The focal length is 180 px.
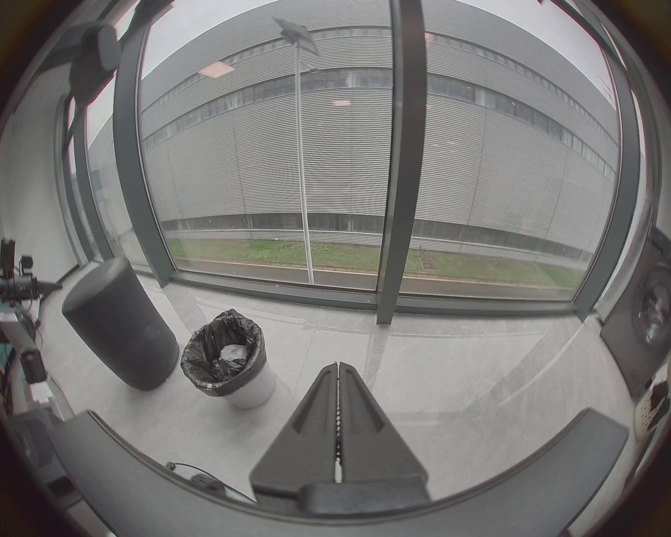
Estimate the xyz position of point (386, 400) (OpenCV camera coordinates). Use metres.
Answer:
(0.165, 0.423, 0.492)

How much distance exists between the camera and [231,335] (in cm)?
49.7

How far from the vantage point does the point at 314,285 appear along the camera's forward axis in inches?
35.76

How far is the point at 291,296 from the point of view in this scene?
2.852ft

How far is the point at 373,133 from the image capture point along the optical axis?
533 mm

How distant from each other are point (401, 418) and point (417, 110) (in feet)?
2.86

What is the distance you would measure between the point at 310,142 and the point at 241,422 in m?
0.97

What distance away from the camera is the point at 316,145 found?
0.58 metres

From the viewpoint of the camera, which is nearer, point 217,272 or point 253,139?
point 253,139

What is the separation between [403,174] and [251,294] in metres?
0.87

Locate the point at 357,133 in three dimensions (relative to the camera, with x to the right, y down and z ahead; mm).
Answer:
(79, -473, 541)

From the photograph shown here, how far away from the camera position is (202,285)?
93.4cm

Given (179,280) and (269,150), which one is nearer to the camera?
(269,150)

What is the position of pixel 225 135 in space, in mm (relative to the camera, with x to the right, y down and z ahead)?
(-469, -571, 593)

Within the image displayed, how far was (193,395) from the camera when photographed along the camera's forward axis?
0.45 meters

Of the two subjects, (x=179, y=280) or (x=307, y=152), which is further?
(x=179, y=280)

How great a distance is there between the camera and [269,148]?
0.61 meters

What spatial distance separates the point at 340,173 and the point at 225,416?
92.2 centimetres

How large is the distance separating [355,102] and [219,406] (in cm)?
111.6

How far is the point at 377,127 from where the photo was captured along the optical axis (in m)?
0.52

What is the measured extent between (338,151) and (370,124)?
0.15 meters
